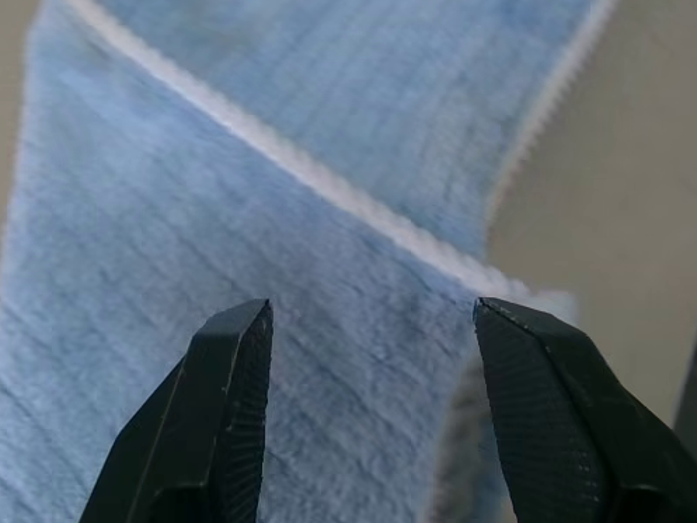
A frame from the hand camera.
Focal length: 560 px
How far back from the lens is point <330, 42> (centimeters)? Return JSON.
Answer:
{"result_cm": 18.3}
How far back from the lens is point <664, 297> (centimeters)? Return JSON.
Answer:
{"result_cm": 16.8}
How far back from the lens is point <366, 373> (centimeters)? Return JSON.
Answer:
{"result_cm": 11.6}
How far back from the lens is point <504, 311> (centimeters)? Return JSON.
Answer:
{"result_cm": 9.3}
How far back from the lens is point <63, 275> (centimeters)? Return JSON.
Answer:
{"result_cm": 12.8}
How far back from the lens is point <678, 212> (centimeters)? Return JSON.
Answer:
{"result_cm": 18.5}
